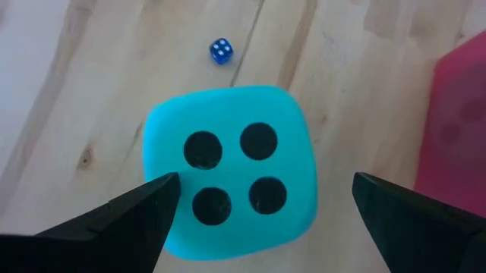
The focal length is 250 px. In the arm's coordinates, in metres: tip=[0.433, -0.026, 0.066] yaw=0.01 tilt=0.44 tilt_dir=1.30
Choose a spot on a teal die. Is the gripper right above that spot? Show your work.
Teal die: at (226, 137)
Spot straight below the gripper: (264, 180)
Error right in the picture ≈ -0.018 m
Error up in the picture ≈ 0.020 m
Picture right, in the arm's axes = (cos(yaw), sin(yaw)) = (cos(0.01), sin(0.01)) = (1.000, 0.010)
Picture up, in the arm's axes = (-sin(yaw), cos(yaw)) = (-0.010, 1.000)
Move = error right × picture right + error up × picture up = -0.018 × (1.000, 0.010) + 0.020 × (-0.010, 1.000) = (-0.018, 0.020) m
Goal = tip + move = (0.433, -0.026) + (-0.018, 0.020) = (0.415, -0.006) m
Length of the move = √((-0.018)² + 0.020²) = 0.027 m
Lined up (within 0.02 m)? 0.027 ≥ 0.02, so no
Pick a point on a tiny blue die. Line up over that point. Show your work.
Tiny blue die: at (220, 48)
Spot straight below the gripper: (264, 180)
Error right in the picture ≈ -0.020 m
Error up in the picture ≈ 0.091 m
Picture right, in the arm's axes = (cos(yaw), sin(yaw)) = (cos(0.01), sin(0.01)) = (1.000, 0.010)
Picture up, in the arm's axes = (-sin(yaw), cos(yaw)) = (-0.010, 1.000)
Move = error right × picture right + error up × picture up = -0.020 × (1.000, 0.010) + 0.091 × (-0.010, 1.000) = (-0.021, 0.091) m
Goal = tip + move = (0.433, -0.026) + (-0.021, 0.091) = (0.412, 0.065) m
Length of the move = √((-0.021)² + 0.091²) = 0.093 m
Lined up already (within 0.02 m)? 0.093 ≥ 0.02, so no
